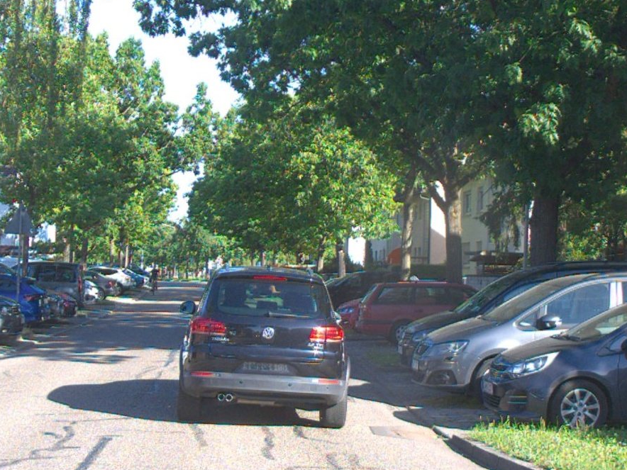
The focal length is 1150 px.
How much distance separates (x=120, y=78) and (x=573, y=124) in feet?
124

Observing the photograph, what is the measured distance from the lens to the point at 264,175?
6282 centimetres

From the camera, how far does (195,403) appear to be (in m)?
11.7

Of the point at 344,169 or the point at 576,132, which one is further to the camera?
the point at 344,169

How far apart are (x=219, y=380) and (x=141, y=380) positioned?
588cm

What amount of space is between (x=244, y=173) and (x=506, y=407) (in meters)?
50.0

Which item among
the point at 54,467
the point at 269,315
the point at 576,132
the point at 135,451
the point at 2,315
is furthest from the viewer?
the point at 2,315

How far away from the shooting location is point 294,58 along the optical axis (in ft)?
90.1

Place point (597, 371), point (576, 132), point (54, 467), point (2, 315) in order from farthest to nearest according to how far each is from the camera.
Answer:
point (2, 315)
point (576, 132)
point (597, 371)
point (54, 467)

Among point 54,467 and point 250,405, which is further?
point 250,405

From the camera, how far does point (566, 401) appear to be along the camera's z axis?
12.3m

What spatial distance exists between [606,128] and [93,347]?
11.7 m

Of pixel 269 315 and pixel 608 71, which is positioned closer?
pixel 269 315

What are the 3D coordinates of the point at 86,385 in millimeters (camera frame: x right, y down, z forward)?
(-3275, 2066, 16344)

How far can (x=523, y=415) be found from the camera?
12522 mm

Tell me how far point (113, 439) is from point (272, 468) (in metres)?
2.11

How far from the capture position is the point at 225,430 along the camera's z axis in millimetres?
11761

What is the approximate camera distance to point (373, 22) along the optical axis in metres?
19.5

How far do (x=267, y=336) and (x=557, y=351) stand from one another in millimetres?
3343

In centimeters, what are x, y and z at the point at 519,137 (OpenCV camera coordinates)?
(339, -152, 1908)

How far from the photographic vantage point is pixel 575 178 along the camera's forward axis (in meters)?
20.7

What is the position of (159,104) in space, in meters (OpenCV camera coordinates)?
(-7.70, -6.20, 57.12)

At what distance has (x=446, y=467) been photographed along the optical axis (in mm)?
9921
